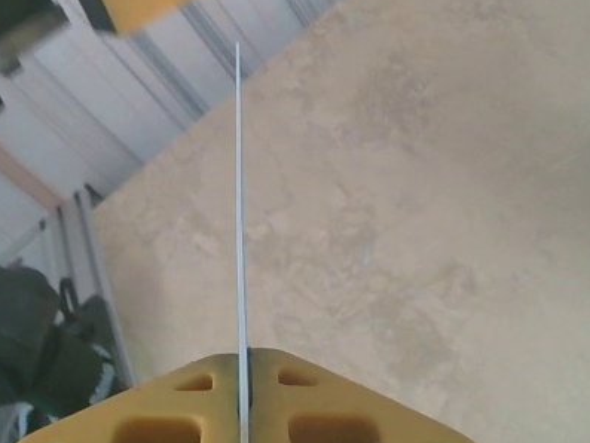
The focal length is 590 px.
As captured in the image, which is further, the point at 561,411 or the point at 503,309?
the point at 503,309

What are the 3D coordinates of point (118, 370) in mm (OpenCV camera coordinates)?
(-153, 128, 506)

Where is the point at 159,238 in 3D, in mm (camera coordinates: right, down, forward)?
(-140, 17, 597)

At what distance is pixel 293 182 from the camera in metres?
0.542

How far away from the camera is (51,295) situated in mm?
445

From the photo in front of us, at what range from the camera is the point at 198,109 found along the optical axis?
0.760m

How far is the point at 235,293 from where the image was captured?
1.630 feet

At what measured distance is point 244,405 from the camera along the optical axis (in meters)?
0.073

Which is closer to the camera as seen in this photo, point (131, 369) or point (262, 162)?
point (131, 369)

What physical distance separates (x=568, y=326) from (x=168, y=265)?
0.351 metres

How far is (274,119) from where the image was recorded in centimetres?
61.6

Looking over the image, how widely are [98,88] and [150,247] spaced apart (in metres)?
0.230

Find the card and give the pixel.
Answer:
(241, 189)

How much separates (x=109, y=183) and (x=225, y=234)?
289 millimetres

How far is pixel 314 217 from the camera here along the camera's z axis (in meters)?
0.501

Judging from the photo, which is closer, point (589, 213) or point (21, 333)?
point (589, 213)

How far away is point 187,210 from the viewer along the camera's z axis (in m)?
0.599

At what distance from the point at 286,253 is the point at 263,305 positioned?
0.049 metres
